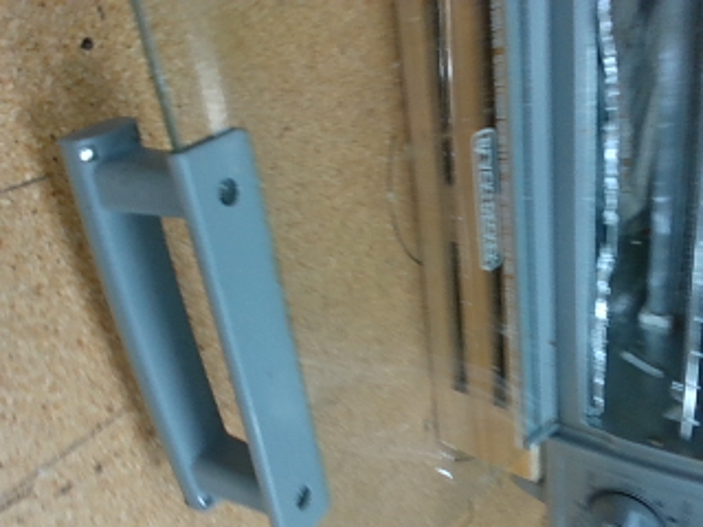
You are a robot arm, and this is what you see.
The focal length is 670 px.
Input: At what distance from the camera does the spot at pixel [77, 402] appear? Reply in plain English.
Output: Around 0.218 meters.
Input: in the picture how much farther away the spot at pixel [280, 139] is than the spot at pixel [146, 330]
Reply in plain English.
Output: That's about 0.062 meters.
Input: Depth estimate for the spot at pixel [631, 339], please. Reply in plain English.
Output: Roughly 0.405 meters from the viewpoint.
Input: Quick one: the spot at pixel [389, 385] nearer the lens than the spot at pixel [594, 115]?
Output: No.
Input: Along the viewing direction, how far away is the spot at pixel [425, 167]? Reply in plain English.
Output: The spot at pixel [425, 167] sits about 0.330 meters away.
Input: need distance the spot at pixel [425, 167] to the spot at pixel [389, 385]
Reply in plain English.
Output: Roughly 0.117 meters in a straight line.
